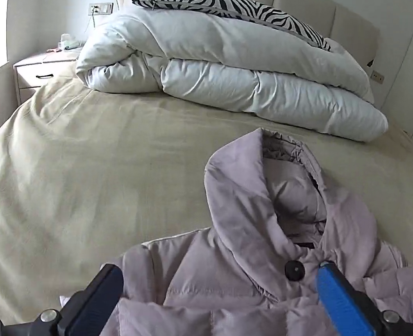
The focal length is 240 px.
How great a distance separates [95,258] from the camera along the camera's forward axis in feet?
0.76

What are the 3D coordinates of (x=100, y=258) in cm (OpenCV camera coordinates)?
(-12.1, 9.8, 23.4)

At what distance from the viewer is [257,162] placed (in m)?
0.33

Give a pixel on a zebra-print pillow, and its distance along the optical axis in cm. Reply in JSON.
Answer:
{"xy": [226, 4], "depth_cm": 51.6}

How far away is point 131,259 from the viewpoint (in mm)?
217

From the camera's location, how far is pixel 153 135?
44.7 centimetres

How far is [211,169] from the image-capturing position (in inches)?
12.73

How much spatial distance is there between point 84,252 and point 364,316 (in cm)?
26.8

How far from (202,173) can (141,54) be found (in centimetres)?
38.4

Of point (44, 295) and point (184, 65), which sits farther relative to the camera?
point (184, 65)

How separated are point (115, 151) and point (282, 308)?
0.34 meters

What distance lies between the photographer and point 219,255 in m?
0.24

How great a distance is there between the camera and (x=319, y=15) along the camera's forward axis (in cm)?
119.4

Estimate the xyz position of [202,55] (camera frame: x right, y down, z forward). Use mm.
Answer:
(-13, -283, 550)

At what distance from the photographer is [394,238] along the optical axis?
35.6cm

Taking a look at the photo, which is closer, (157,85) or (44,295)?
(44,295)

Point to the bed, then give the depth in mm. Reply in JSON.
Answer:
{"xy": [61, 178], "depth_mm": 314}

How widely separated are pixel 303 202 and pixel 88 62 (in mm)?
593

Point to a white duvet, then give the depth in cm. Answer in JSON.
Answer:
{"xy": [230, 69], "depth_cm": 57.5}

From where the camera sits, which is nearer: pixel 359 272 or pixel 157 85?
pixel 359 272
